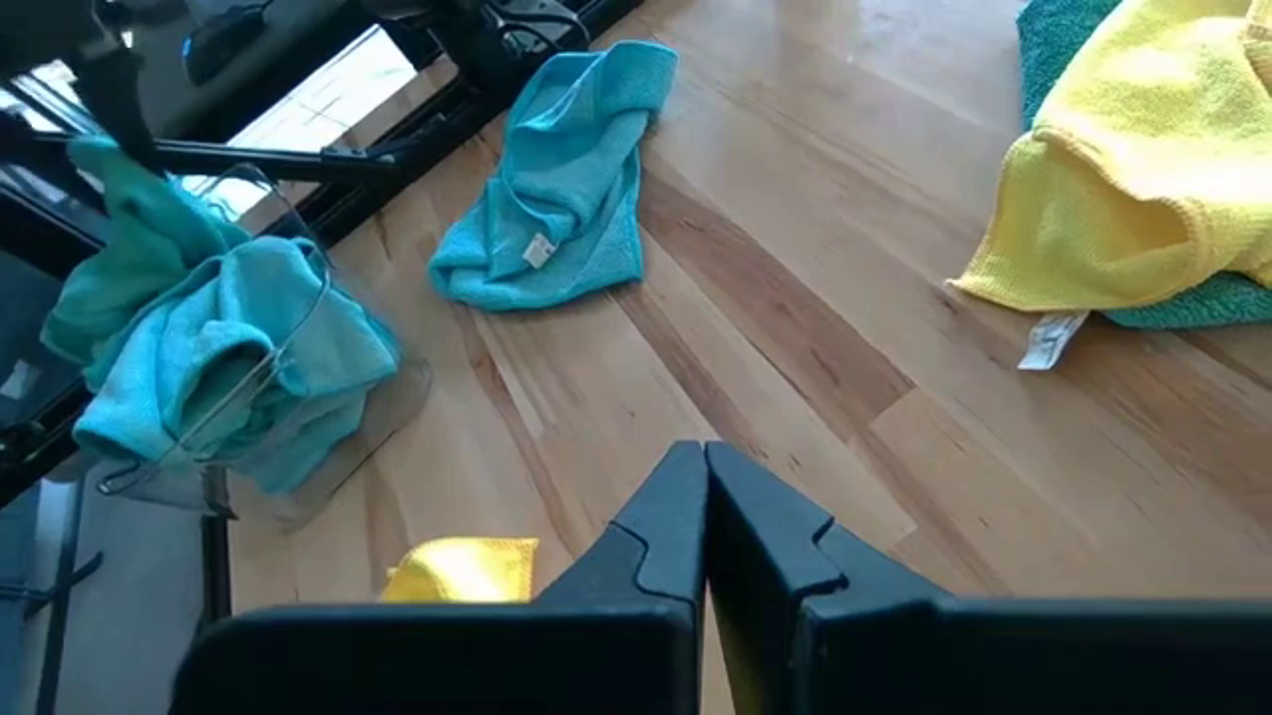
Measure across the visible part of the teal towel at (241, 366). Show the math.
True span ≈ 19.9 cm
Opposite edges: (67, 280), (357, 424)
Span in pixels = sqrt((357 - 67)^2 + (424 - 280)^2) = 324 px
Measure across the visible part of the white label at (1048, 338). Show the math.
True span ≈ 3.0 cm
Opposite edges: (1028, 370), (1066, 312)
Span in pixels = sqrt((1066 - 1028)^2 + (370 - 312)^2) = 69 px
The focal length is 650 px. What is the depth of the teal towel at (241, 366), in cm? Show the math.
Distance = focal length * true span / span in pixels = 650 * 19.9 / 324 = 39.9 cm
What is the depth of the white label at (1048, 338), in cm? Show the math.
Distance = focal length * true span / span in pixels = 650 * 3.0 / 69 = 28.3 cm
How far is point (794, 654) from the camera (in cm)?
6.1
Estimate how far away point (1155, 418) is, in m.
0.252
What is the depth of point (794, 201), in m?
0.389
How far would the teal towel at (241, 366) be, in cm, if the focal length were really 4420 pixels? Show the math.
Distance = focal length * true span / span in pixels = 4420 * 19.9 / 324 = 271.5 cm
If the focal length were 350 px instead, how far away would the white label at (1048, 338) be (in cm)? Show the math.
Distance = focal length * true span / span in pixels = 350 * 3.0 / 69 = 15.2 cm
